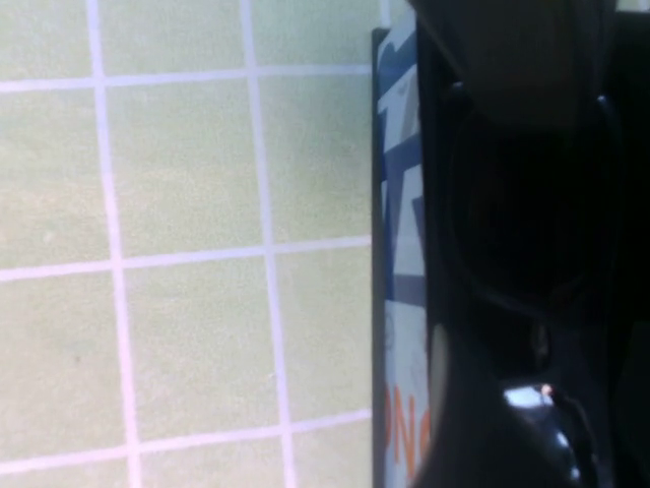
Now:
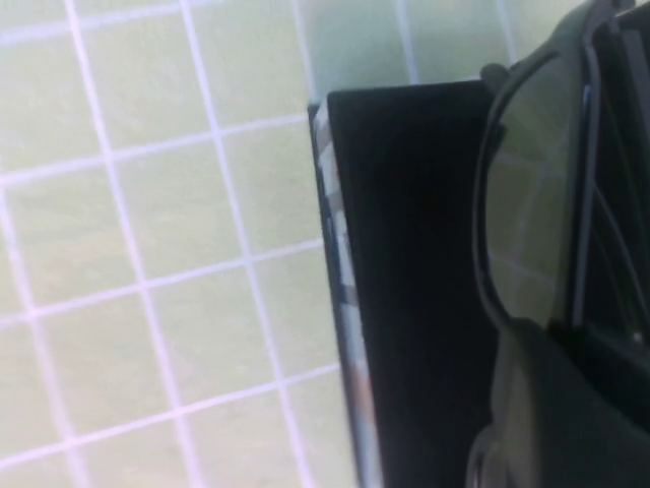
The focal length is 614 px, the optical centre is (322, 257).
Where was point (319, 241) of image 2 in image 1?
[367, 236]
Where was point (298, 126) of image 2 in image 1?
[358, 80]
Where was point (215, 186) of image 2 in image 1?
[240, 143]
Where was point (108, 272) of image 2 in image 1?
[72, 238]
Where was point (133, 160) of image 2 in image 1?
[132, 88]
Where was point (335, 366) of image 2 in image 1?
[364, 414]
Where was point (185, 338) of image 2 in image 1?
[165, 344]
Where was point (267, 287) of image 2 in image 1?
[289, 291]
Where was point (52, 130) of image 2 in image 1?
[27, 29]
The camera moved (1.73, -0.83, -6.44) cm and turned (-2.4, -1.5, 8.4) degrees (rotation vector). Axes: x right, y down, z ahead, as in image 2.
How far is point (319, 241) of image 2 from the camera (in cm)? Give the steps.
In image 1: (367, 236)
Lens distortion: small
Corrected for the turn = (367, 236) rotated by (2.4, 1.5, -8.4) degrees = (378, 203)
Shift in x = 378 - 319 = 59 px
Pixels from centre = 378 - 322 = 56 px
Depth = (focal length × move right - pixels from centre × move ahead) / shift = (614 × 1.73 - 56 × (-6.44)) / 59 = (1062.22 - (-360.64)) / 59 = 1422.86 / 59 = 24.1 cm
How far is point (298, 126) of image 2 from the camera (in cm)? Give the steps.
In image 1: (358, 80)
Lens distortion: small
Corrected for the turn = (358, 80) rotated by (2.4, 1.5, -8.4) degrees = (346, 47)
Shift in y = 47 - 126 = -79 px
Pixels from centre = 47 - 257 = -210 px
Depth = (focal length × move down - pixels from centre × move ahead) / shift = (614 × (-0.83) - (-210) × (-6.44)) / (-79) = (-509.62 - 1352.4) / (-79) = -1862.02 / (-79) = 23.6 cm
